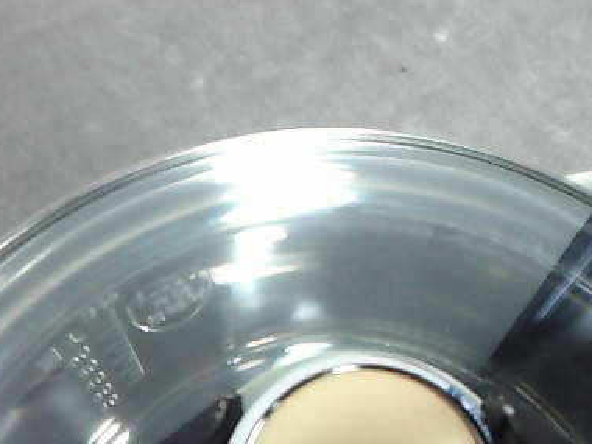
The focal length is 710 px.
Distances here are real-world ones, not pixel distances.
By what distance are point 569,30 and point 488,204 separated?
1.006 ft

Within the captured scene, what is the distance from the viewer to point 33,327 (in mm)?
180

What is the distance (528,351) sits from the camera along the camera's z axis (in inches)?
7.30

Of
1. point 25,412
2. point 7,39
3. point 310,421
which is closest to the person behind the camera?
point 310,421

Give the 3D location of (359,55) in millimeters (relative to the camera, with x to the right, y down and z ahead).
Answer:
(39, -101, 436)

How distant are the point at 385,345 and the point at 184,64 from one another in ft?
0.935

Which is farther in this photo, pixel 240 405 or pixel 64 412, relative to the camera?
pixel 64 412

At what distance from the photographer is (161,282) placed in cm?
18.8

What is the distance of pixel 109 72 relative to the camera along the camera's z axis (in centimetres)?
43.1

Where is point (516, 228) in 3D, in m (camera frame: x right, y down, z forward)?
(0.060, 0.002, 0.188)

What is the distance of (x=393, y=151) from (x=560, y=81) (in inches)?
10.59

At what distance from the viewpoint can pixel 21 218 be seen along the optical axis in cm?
37.2

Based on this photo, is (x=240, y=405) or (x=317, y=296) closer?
(x=240, y=405)

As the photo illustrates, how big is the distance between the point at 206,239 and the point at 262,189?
0.020 metres

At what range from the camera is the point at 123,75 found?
429mm

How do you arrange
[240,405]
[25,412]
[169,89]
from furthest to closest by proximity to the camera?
1. [169,89]
2. [25,412]
3. [240,405]

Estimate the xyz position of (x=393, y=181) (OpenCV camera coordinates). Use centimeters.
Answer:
(2.7, -1.1, 19.3)

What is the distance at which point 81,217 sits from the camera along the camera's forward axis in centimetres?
18.7

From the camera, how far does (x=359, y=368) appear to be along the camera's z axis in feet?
0.357

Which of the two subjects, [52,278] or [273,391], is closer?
[273,391]

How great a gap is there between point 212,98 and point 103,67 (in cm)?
6.8

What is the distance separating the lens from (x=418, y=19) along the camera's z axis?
454 millimetres

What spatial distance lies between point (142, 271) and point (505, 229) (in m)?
0.097
